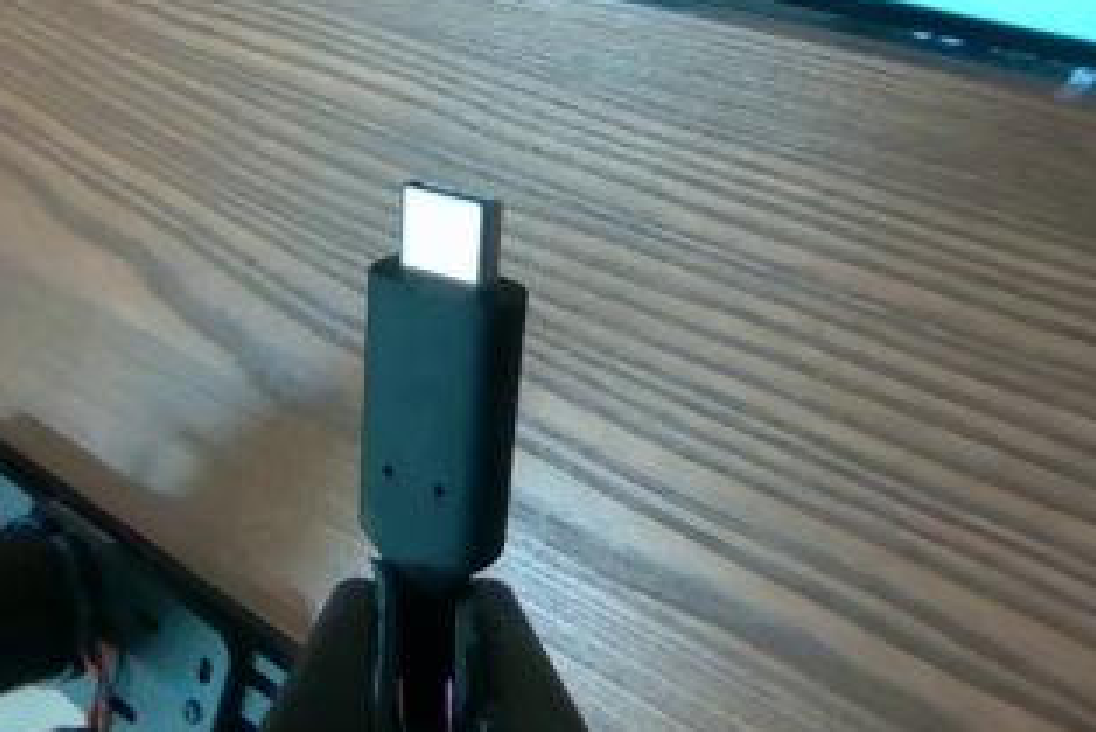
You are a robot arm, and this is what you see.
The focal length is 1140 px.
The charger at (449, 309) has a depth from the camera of 0.09 m.
